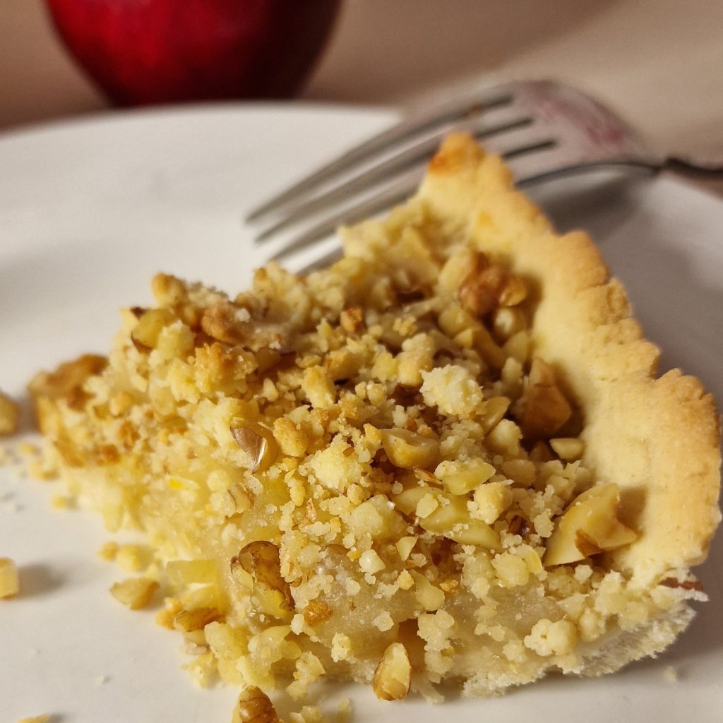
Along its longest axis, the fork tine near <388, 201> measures 0.055 metres.
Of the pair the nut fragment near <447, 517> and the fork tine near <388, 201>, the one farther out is the fork tine.
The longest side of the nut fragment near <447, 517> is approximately 0.013 metres.
